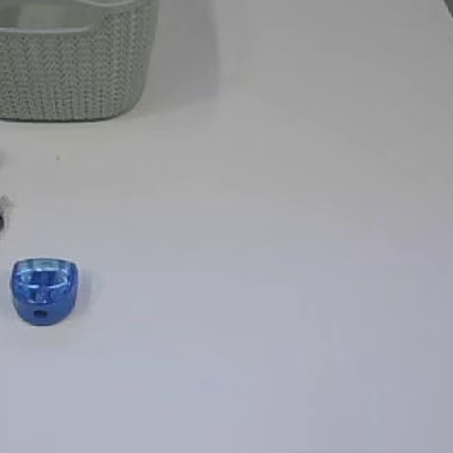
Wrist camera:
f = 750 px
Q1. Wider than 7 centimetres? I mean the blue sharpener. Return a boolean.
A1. false

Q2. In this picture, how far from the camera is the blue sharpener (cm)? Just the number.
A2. 41.6

